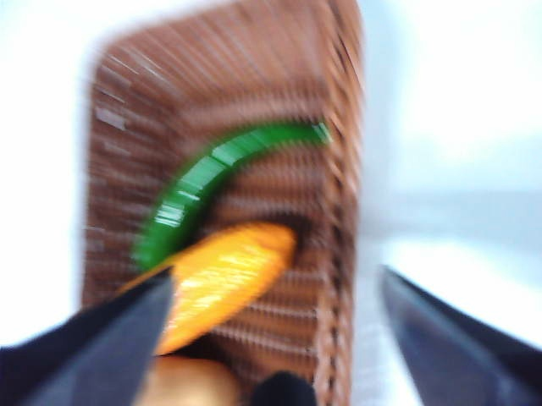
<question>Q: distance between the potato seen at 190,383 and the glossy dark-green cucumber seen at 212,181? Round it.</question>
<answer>0.19 metres.</answer>
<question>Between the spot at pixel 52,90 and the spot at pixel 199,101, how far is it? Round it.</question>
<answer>0.23 metres.</answer>
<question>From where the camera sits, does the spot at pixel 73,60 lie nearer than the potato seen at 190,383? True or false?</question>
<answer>False.</answer>
